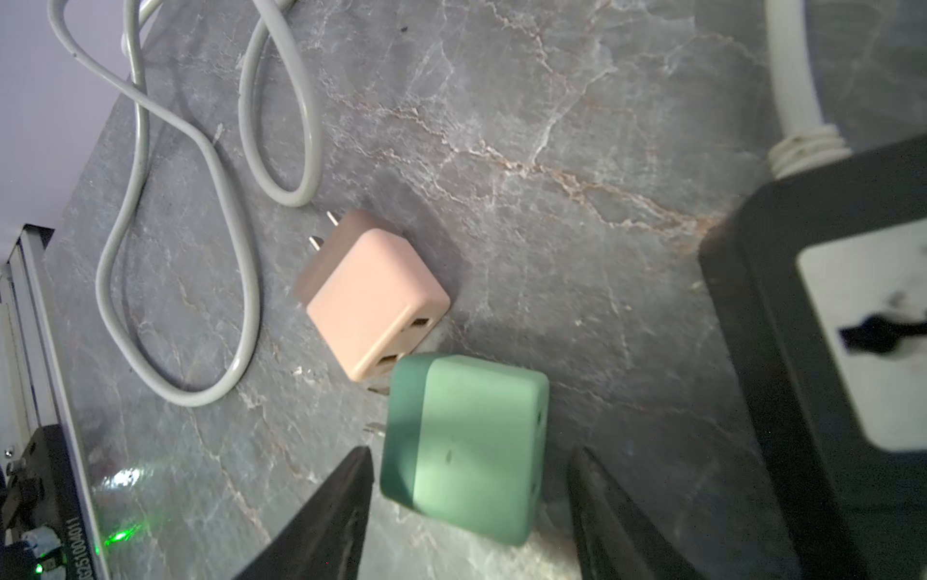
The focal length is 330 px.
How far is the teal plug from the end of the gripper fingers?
Approx. 0.006 m.
